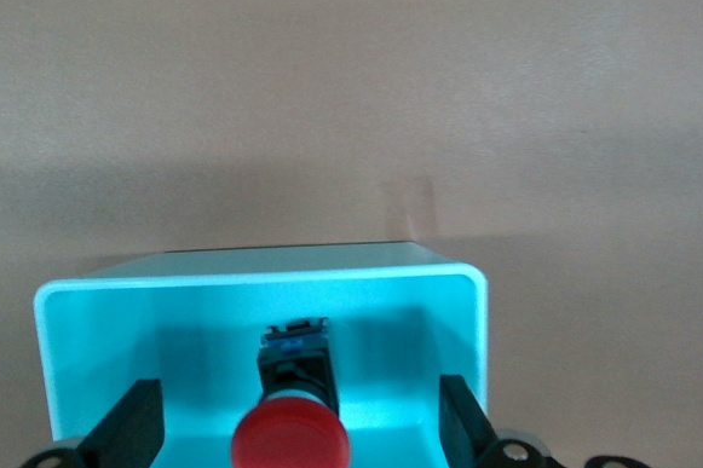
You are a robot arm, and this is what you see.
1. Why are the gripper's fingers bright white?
They aren't white; they're black.
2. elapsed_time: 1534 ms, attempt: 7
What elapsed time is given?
1534 ms
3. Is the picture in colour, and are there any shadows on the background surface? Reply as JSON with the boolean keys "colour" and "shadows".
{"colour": true, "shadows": true}
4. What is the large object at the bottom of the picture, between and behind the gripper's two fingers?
A blue plastic bin
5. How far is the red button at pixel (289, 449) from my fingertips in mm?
Approximately 20 mm
